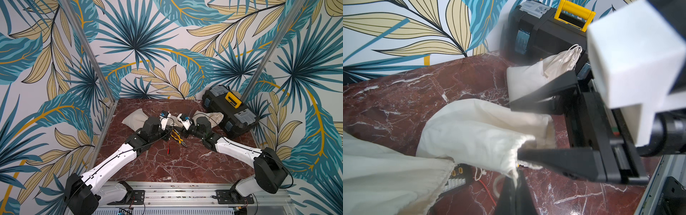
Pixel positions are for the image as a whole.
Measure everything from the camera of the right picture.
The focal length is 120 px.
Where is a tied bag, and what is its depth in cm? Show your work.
Position in the image: (528, 80)
Edge pixels: (507, 85), (579, 53)
Apparent span = √((579 − 507)² + (85 − 53)²) = 79 px
True span ≈ 24.2 cm
Distance from the camera = focal length × true span ÷ apparent span = 120 × 24.2 ÷ 79 = 36.8 cm
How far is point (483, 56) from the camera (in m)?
0.54
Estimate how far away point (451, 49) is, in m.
0.47
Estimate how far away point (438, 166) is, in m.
0.21
